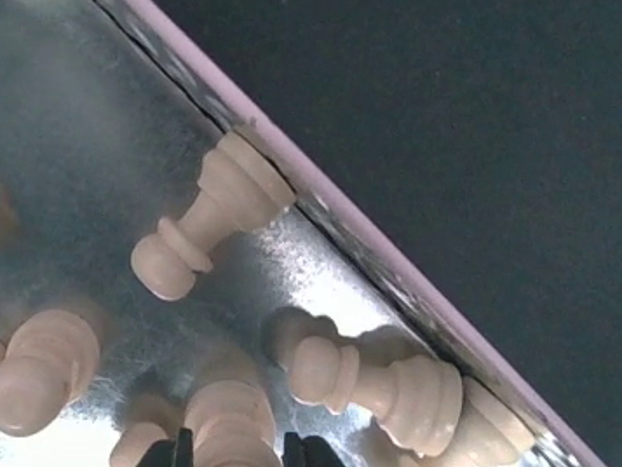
How far is the shiny tray located at 18,79 from me, looking through this camera? 11.3 centimeters
Estimate depth: the point at 553,67. 13.3 centimeters
Compute the depth of the point at 582,298 in camera coordinates. 13.8 centimeters
Estimate depth: the point at 74,354. 11.0 centimeters
Given 6 centimeters, is the point at 389,82 nearer the camera than that? Reply YES or NO. NO
Given the point at 439,314 and the point at 405,464, return the one farther from the camera. The point at 405,464
